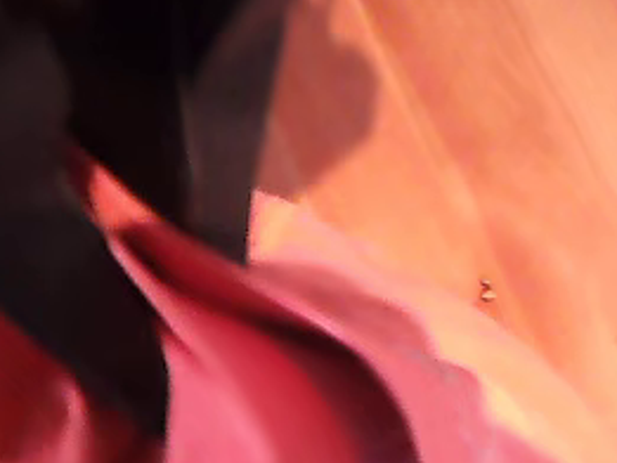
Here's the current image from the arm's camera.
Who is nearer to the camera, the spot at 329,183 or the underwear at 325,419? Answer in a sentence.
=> Out of the spot at 329,183 and the underwear at 325,419, closest to the camera is the underwear at 325,419.
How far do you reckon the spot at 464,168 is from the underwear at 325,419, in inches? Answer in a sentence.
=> From the spot at 464,168 to the underwear at 325,419 it is 10.2 in.
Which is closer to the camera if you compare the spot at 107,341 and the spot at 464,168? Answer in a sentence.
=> Of the spot at 107,341 and the spot at 464,168, the camera is closer to the spot at 107,341.
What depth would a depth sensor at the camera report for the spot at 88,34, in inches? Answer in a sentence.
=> The camera is separated from the spot at 88,34 by 5.0 in.
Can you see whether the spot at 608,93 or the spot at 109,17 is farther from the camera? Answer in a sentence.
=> From the camera's viewpoint, the farther of the spot at 608,93 and the spot at 109,17 is the spot at 608,93.
